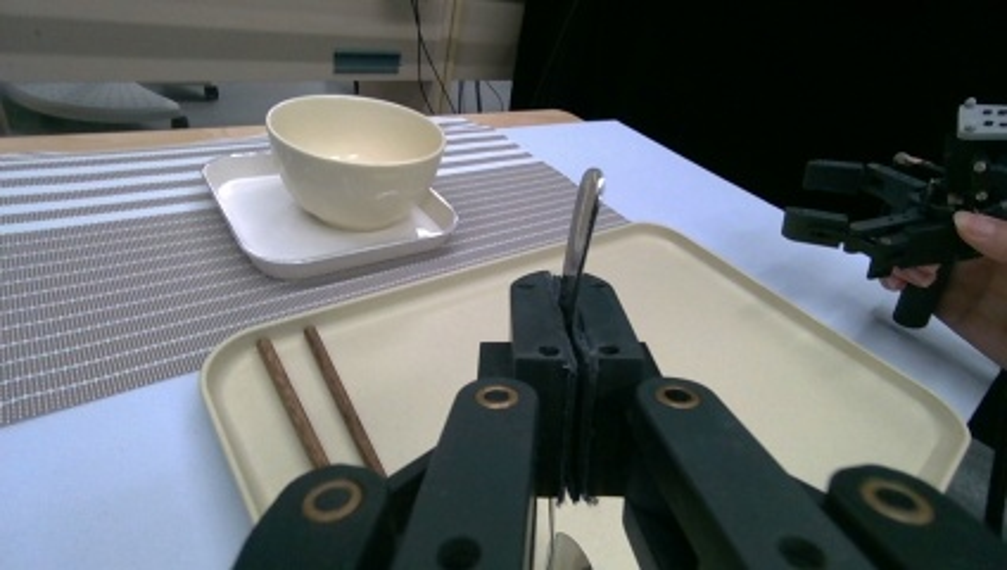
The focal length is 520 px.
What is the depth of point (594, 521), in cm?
22.9
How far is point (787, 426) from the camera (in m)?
0.298
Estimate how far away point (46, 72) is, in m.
1.120
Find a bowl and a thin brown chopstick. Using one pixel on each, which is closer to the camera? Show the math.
Bowl: at (357, 148), depth ≈ 40.8 cm
Thin brown chopstick: at (326, 366), depth ≈ 25.9 cm
Comparison: 25.9 < 40.8
Closer: thin brown chopstick
